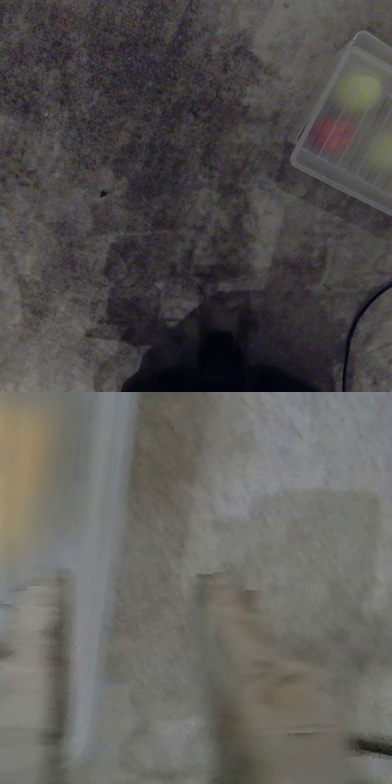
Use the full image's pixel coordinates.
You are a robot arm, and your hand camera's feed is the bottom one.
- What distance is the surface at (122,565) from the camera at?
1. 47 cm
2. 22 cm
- 2
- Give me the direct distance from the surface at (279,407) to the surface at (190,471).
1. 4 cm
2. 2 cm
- 1
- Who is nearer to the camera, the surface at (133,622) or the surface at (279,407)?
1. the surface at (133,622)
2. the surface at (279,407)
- 2
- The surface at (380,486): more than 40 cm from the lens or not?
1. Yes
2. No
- 2
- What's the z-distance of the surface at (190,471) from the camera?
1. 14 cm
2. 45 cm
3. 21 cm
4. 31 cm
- 3
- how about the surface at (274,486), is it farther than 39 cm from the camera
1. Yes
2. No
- 2
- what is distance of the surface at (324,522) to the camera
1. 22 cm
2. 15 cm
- 1
